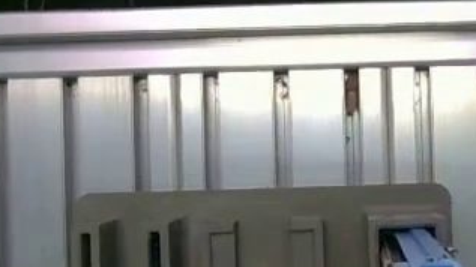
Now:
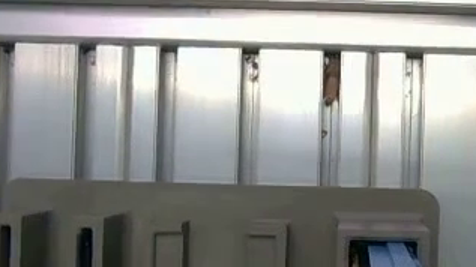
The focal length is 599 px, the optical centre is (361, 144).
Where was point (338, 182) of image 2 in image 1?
[363, 180]
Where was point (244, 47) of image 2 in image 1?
[274, 69]
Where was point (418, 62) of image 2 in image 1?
[425, 73]
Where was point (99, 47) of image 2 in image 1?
[150, 76]
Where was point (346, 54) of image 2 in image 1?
[362, 71]
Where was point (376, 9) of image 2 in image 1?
[386, 31]
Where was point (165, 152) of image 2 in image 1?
[213, 164]
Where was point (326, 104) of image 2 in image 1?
[348, 114]
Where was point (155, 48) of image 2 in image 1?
[198, 75]
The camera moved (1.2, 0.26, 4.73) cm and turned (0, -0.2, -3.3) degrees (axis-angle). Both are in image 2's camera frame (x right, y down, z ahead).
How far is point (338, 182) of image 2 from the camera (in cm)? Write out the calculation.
Same point in image 1: (363, 180)
Lens distortion: small
With the camera's turn undone = (363, 180) rotated by (0, 0.2, 3.3) degrees = (363, 180)
Parallax in x = 363 - 338 = 25 px
Pixels from centre = 363 - 361 = 2 px
Depth = (focal length * move right - pixels from centre * move ahead) / parallax = (599 * 1.2 - 2 * 4.73) / 25 = (718.8 - 9.46) / 25 = 709.34 / 25 = 28.4 cm
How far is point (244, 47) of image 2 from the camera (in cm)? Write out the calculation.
Same point in image 1: (274, 69)
Lens distortion: small
With the camera's turn undone = (274, 69) rotated by (0, 0.2, 3.3) degrees = (281, 64)
Parallax in x = 281 - 244 = 37 px
Pixels from centre = 281 - 361 = -80 px
Depth = (focal length * move right - pixels from centre * move ahead) / parallax = (599 * 1.2 - (-80) * 4.73) / 37 = (718.8 - (-378.4)) / 37 = 1097.2 / 37 = 29.7 cm
